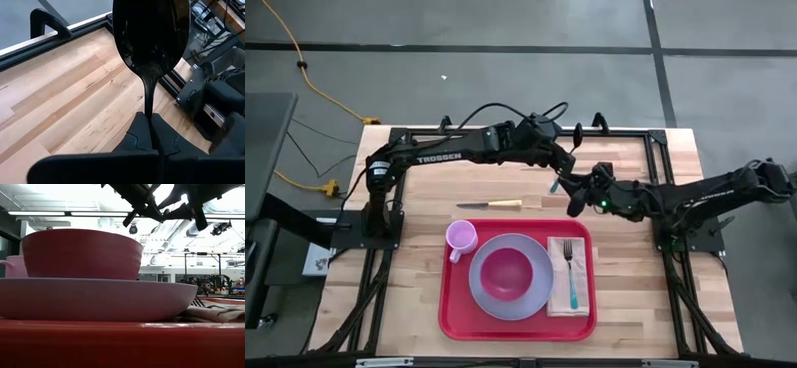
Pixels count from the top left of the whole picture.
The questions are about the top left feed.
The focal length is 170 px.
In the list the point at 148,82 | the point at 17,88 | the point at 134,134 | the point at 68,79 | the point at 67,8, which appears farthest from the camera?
the point at 67,8

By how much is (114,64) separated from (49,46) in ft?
0.529

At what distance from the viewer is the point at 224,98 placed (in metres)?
0.145

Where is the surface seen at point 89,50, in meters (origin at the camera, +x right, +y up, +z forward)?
(-0.085, 0.111, 0.452)

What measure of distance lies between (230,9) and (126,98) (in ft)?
4.359

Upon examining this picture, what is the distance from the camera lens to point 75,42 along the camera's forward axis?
444 mm

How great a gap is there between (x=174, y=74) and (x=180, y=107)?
0.355 ft

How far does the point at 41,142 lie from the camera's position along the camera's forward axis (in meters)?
0.310

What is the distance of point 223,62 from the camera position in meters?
1.596

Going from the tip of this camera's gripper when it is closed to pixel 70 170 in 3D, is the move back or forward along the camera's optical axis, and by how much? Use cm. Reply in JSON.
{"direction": "back", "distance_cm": 7.2}

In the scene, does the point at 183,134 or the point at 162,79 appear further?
the point at 162,79

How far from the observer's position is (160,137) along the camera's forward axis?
0.238 ft

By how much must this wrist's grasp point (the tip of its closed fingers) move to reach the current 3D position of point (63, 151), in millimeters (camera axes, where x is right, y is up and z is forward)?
(-129, -90, 209)

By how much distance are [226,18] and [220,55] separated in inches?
19.51

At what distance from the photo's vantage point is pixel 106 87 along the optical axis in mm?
419

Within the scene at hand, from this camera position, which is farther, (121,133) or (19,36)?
(19,36)

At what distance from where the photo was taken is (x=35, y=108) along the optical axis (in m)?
0.334

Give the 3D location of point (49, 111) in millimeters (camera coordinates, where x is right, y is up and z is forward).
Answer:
(-143, -38, 341)

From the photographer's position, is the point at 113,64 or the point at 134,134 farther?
the point at 113,64

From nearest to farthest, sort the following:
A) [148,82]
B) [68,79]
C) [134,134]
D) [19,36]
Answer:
[134,134] → [148,82] → [68,79] → [19,36]

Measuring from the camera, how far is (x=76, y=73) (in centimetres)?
40.3

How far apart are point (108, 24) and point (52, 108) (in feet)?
1.009

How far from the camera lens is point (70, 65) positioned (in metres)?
0.407

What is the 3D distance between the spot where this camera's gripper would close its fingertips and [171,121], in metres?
0.367

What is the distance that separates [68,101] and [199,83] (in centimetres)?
41.3

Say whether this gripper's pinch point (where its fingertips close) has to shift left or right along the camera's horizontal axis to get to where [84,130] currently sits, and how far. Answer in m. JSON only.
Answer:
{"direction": "left", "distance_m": 0.097}

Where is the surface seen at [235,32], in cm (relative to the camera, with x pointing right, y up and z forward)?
(87.7, 46.5, 120.7)
